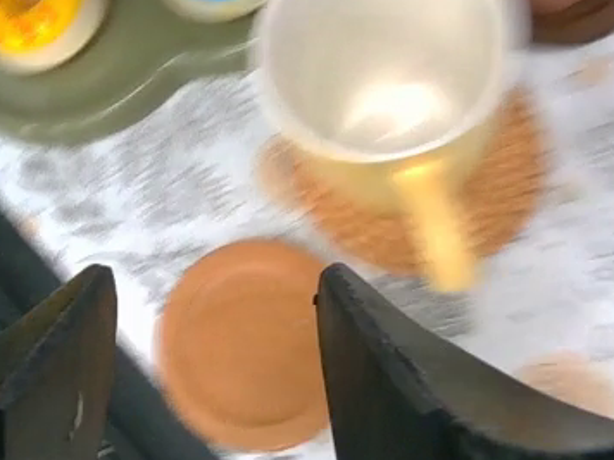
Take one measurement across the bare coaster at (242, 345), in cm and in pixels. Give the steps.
Actual span ~ 9.1 cm
Edge pixels: (238, 240), (242, 452)
Span in pixels = sqrt((242 - 238)**2 + (452 - 240)**2) = 212 px
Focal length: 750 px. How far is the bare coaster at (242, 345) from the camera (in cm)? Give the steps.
Depth = focal length * actual span / span in pixels = 750 * 9.1 / 212 = 32.2 cm
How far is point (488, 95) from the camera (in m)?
0.22
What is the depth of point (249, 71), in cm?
36.4
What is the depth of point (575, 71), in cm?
32.1
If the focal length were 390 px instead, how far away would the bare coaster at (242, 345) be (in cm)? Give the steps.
Depth = focal length * actual span / span in pixels = 390 * 9.1 / 212 = 16.7 cm
